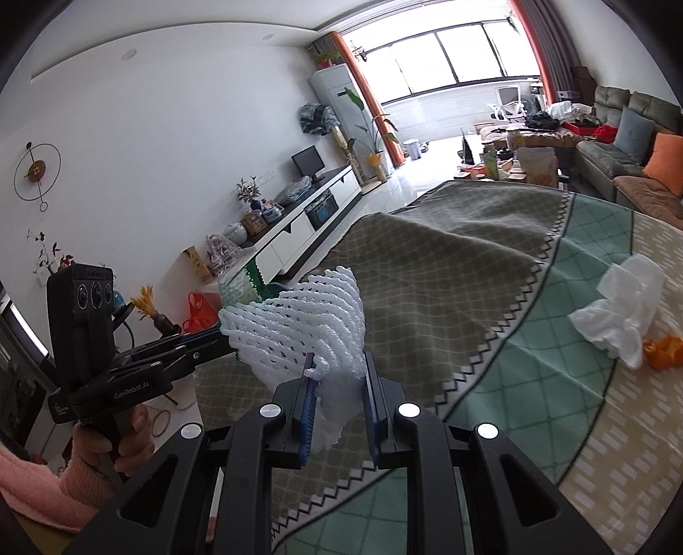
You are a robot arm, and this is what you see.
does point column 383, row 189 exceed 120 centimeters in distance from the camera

yep

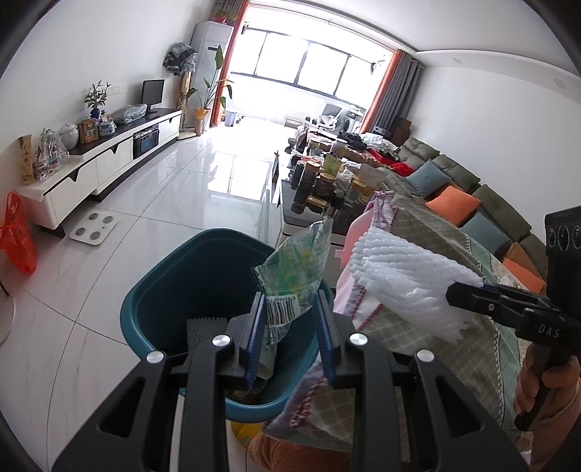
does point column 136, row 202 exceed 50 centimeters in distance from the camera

yep

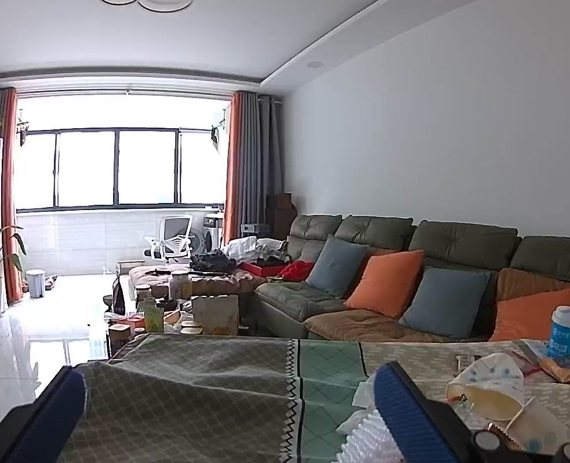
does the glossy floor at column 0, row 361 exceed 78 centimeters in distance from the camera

yep

